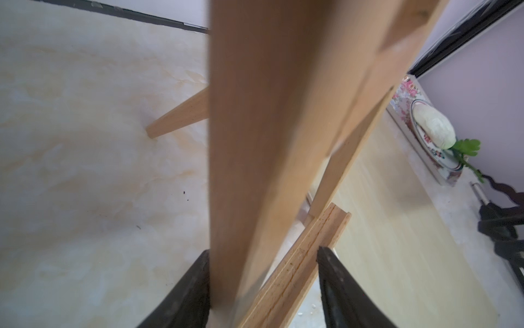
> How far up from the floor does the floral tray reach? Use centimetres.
~2.2 cm
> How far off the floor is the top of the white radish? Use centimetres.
~5.2 cm
